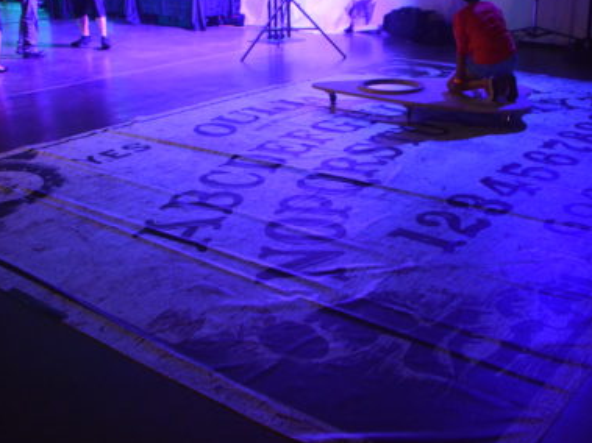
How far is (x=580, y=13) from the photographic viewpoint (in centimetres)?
835

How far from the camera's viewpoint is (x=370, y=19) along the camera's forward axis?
10.2m

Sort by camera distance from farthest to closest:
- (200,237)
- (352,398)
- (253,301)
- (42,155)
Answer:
(42,155) > (200,237) > (253,301) > (352,398)

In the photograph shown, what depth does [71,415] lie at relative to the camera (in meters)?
2.14

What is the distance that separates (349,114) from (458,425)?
376cm

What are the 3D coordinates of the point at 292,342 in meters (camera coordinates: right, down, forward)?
(-0.01, 0.42, 2.48)

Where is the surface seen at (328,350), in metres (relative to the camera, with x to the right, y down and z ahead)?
(0.11, 0.44, 2.43)

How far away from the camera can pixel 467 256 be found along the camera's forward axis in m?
3.06

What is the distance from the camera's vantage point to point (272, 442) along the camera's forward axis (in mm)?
2011

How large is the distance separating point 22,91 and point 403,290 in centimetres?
500

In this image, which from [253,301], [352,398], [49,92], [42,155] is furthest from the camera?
[49,92]

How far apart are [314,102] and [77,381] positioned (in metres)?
4.02

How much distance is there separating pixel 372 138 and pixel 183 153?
4.27 ft

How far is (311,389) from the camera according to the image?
223 cm

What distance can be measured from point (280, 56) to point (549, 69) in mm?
2980

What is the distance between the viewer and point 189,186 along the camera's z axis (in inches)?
156

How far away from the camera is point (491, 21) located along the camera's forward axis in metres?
4.99

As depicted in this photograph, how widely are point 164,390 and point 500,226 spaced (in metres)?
1.85

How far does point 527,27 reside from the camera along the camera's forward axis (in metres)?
8.80

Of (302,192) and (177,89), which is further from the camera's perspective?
(177,89)

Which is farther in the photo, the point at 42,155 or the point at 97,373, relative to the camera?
the point at 42,155

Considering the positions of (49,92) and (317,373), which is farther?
(49,92)

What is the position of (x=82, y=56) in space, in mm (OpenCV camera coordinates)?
(-2498, -1926, 8220)
